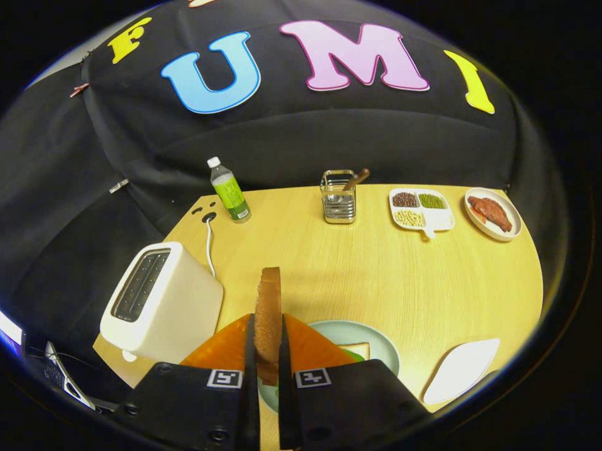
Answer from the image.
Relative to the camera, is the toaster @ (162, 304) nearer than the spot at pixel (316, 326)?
yes

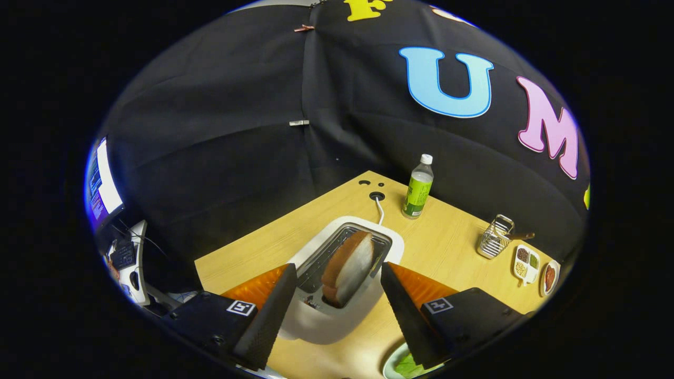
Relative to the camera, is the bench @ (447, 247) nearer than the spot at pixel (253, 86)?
yes

